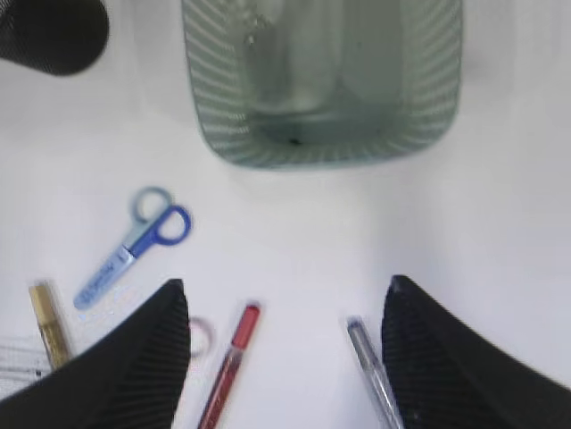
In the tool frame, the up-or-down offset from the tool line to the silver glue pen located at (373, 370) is 0.179m down.
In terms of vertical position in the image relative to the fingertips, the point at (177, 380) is further down.
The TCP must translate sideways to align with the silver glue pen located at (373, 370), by 0.069m to the right.
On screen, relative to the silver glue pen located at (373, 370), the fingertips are higher.
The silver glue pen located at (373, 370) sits 0.327m from the camera.
